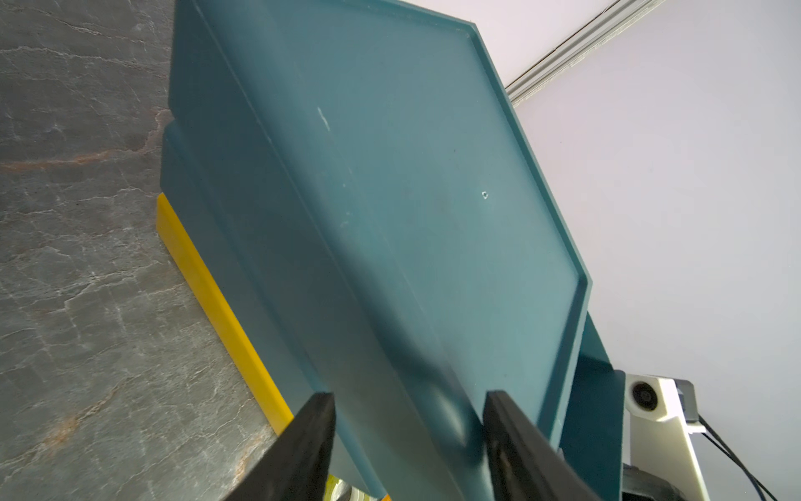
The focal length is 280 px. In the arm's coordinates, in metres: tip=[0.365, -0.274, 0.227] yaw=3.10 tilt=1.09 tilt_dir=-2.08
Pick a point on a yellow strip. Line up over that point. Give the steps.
Yellow strip: at (260, 380)
Where the gripper would land: (404, 405)
Gap right in the picture ≈ 0.004 m
Gap up in the picture ≈ 0.011 m
Picture right, in the arm's axes = (cos(yaw), sin(yaw)) = (cos(3.10), sin(3.10)) = (-0.999, 0.042)
Picture up, in the arm's axes = (-sin(yaw), cos(yaw)) = (-0.042, -0.999)
Move = gap right * picture right + gap up * picture up = 0.004 * (-0.999, 0.042) + 0.011 * (-0.042, -0.999) = (-0.004, -0.011) m
New position = tip + move = (0.365, -0.274) + (-0.004, -0.011) = (0.361, -0.285) m
Length of the move = sqrt((-0.004)^2 + (-0.011)^2) = 0.012 m
Lined up to begin with (within 0.02 m)? 0.012 < 0.02, so yes
